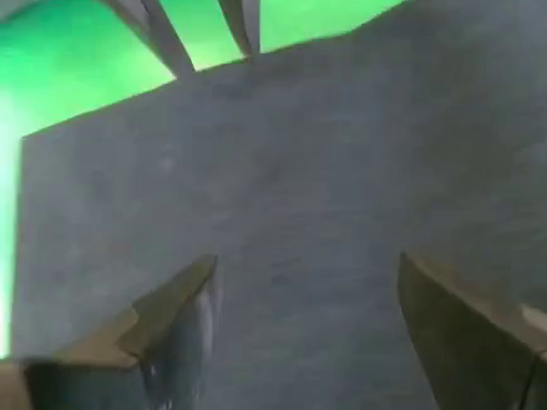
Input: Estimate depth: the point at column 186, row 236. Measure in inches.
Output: Its depth is about 7.7 inches.
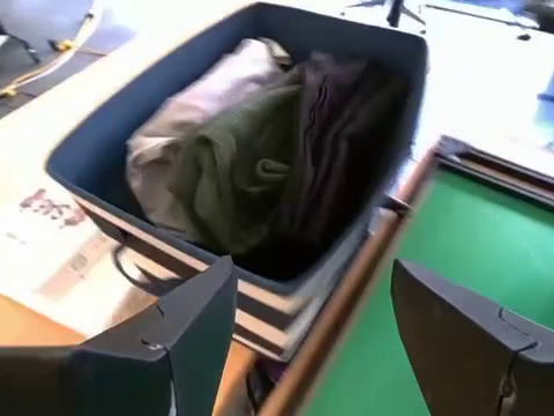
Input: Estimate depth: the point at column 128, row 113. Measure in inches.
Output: Its depth is about 17.4 inches.
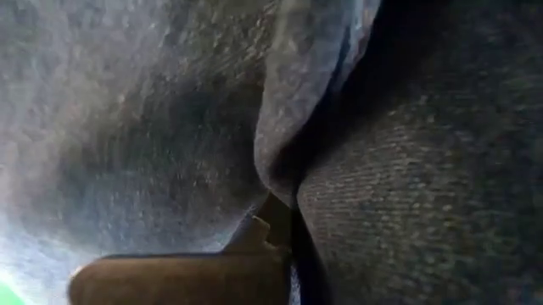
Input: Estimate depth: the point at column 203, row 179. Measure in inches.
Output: Its depth is about 4.4 inches.
